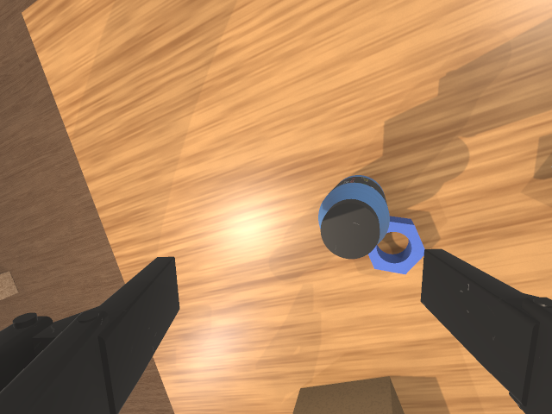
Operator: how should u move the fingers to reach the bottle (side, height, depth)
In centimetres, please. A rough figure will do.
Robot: Right 3 cm, up 2 cm and forward 3 cm
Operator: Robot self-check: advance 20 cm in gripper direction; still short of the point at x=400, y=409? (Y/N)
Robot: N
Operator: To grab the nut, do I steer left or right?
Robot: Right
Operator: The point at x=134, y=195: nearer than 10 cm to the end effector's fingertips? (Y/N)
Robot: N
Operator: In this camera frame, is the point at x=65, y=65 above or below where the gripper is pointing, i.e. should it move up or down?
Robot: Up
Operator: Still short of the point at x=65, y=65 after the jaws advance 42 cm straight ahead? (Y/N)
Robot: N
